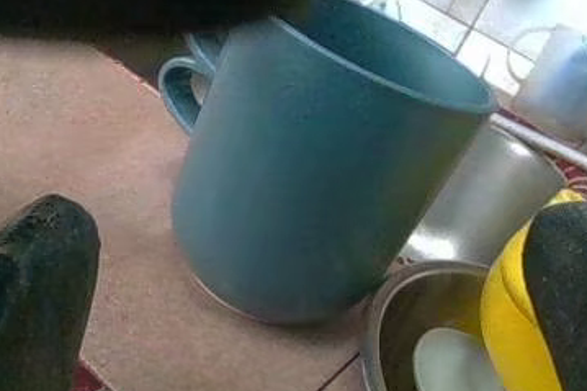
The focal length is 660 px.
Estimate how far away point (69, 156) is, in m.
0.27
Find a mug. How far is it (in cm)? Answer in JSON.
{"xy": [336, 120], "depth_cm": 18.1}
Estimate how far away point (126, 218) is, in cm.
24.8
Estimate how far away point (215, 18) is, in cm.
9.4
